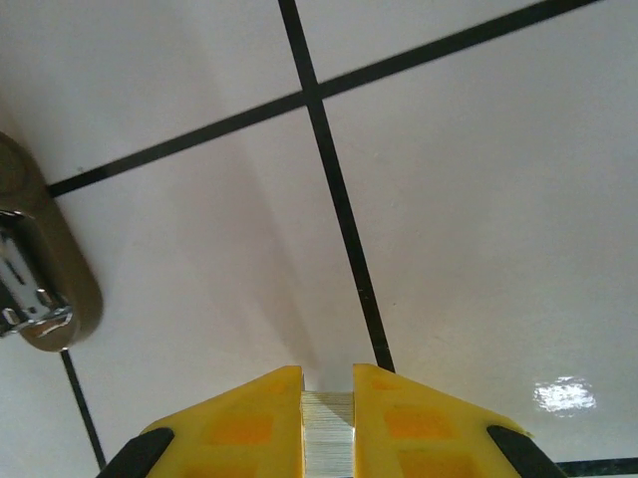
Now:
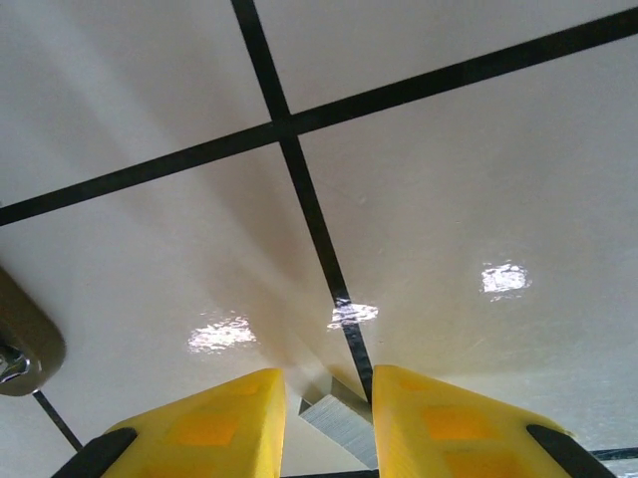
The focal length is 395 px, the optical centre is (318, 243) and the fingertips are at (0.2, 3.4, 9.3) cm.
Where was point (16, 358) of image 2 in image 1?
[61, 307]
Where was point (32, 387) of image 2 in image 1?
[65, 342]
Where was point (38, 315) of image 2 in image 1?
[87, 272]
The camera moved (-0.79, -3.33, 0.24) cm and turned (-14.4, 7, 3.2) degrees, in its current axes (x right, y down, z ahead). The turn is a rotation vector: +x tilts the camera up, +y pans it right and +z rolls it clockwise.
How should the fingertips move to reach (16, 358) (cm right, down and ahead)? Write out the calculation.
Same point in image 1: (61, 307)
Lens distortion: small
Corrected for the turn = (61, 307) rotated by (14.4, -7, -3.2) degrees = (-8, 225)
Shift in y = 225 - 358 = -133 px
Pixels from centre = 225 - 243 = -18 px
Depth = (focal length × move down - pixels from centre × move ahead) / shift = (395 × (-3.33) - (-18) × 0.24) / (-133) = (-1315.35 - (-4.32)) / (-133) = -1311.03 / (-133) = 9.9 cm
Right of the camera = (x - centre x) × depth / focal length = (16 - 318) × 9.9 / 395 = -7.6 cm
Down from the camera = (y - centre y) × depth / focal length = (358 - 243) × 9.9 / 395 = 2.9 cm
Offset = (right, down, depth) - fingertips = (-7.6, 2.9, 9.9) - (0.2, 3.4, 9.3) = (-7.8, -0.5, 0.6) cm
Between the fingers? no
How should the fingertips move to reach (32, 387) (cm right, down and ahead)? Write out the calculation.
Same point in image 1: (65, 342)
Lens distortion: small
Corrected for the turn = (65, 342) rotated by (14.4, -7, -3.2) degrees = (6, 261)
Shift in y = 261 - 387 = -126 px
Pixels from centre = 261 - 243 = 18 px
Depth = (focal length × move down - pixels from centre × move ahead) / shift = (395 × (-3.33) - 18 × 0.24) / (-126) = (-1315.35 - 4.32) / (-126) = -1319.67 / (-126) = 10.5 cm
Right of the camera = (x - centre x) × depth / focal length = (32 - 318) × 10.5 / 395 = -7.6 cm
Down from the camera = (y - centre y) × depth / focal length = (387 - 243) × 10.5 / 395 = 3.8 cm
Offset = (right, down, depth) - fingertips = (-7.6, 3.8, 10.5) - (0.2, 3.4, 9.3) = (-7.8, 0.4, 1.2) cm
Between the fingers? no
